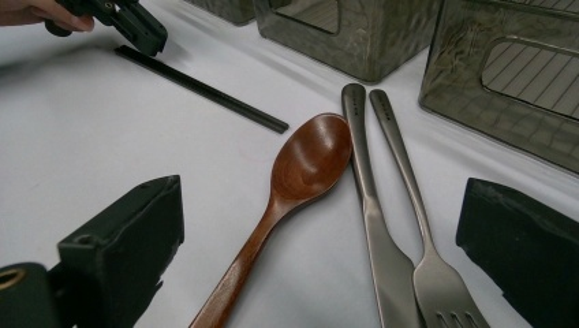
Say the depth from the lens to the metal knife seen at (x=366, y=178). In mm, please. Its depth is about 170 millimetres.
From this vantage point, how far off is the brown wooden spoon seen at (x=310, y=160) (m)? 0.172 metres from the camera.
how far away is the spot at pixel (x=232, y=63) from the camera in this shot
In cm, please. I'd say 28.0 centimetres.
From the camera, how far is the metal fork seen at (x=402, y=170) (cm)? Approximately 17.1 centimetres.
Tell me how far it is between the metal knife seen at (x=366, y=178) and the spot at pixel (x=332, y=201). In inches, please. It comes to 0.9 inches.
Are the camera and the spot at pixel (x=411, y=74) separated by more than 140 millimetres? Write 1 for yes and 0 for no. 1
